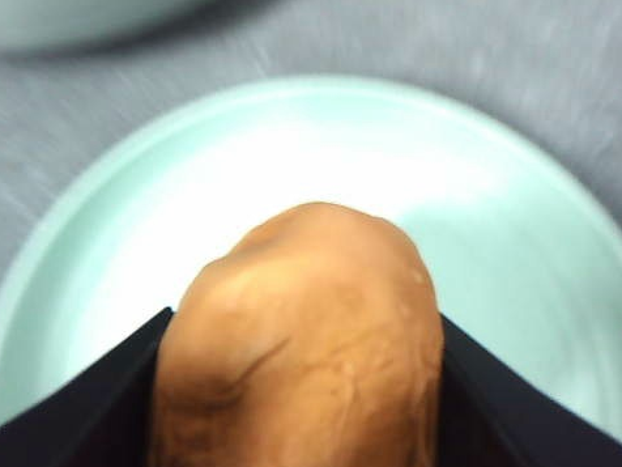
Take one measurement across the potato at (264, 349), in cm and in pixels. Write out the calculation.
True span ≈ 4.5 cm
Edge pixels: (160, 349), (441, 349)
Span in pixels = 441 - 160 = 281 px
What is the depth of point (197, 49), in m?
0.227
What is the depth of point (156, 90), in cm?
22.4
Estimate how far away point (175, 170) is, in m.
0.199
